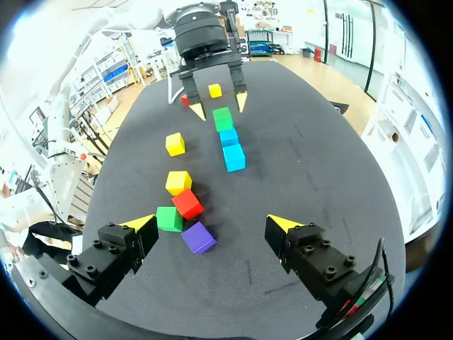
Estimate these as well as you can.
whats closer to the camera the red cube seen at [186, 204] or the purple cube seen at [197, 238]
purple cube
Width across the red cube seen at [186, 204], please. [m] Digits only.
0.030
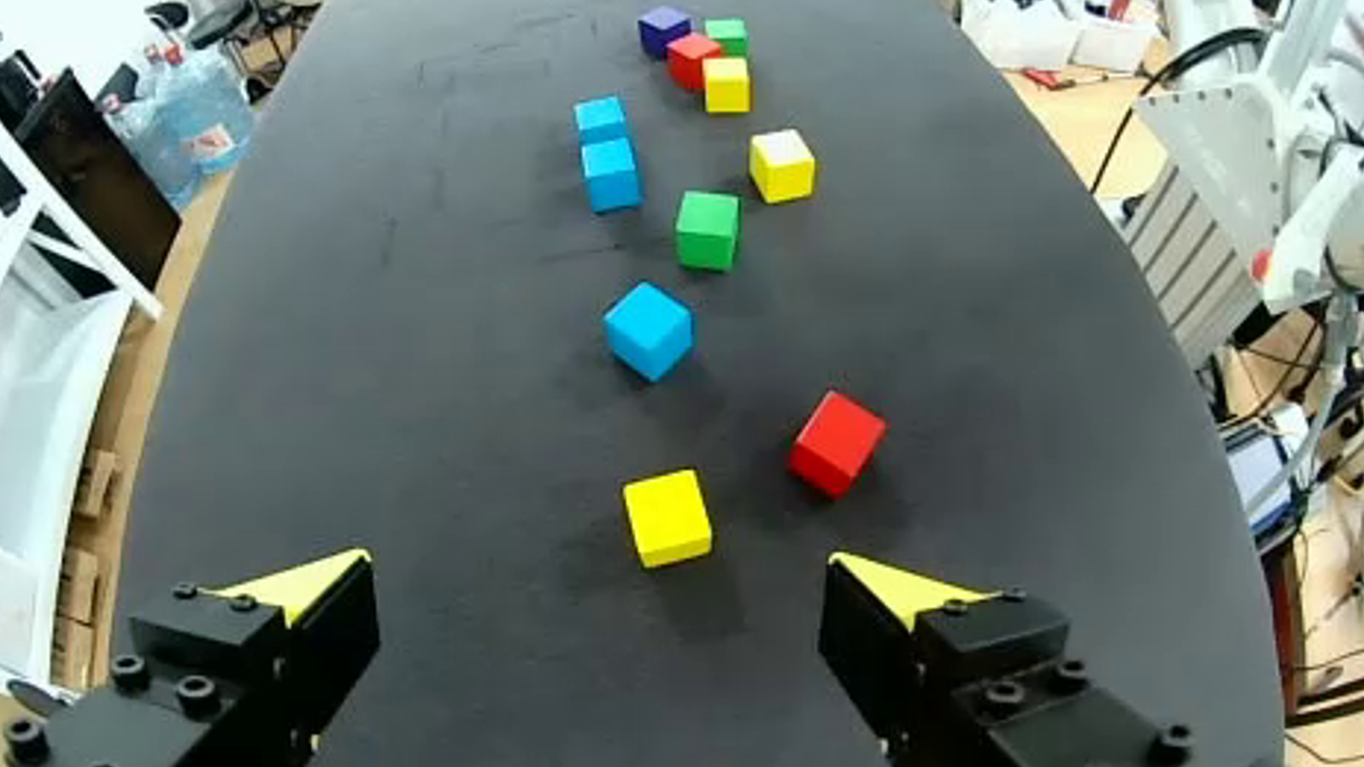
Width across the yellow cube seen at [662, 515], please. [m] Digits only.
0.031
